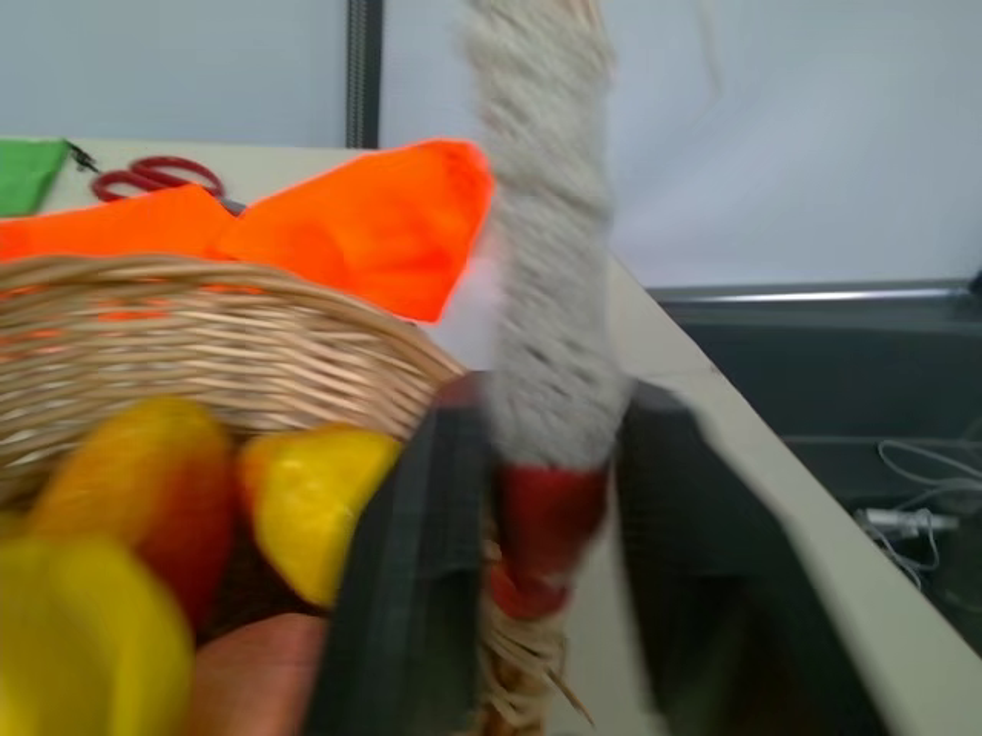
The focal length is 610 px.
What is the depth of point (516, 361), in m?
0.072
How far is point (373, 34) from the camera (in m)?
0.794
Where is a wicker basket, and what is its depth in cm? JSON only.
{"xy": [201, 345], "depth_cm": 21.0}
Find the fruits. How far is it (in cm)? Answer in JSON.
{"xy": [315, 497], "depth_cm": 16.9}
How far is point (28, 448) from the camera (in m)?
0.197
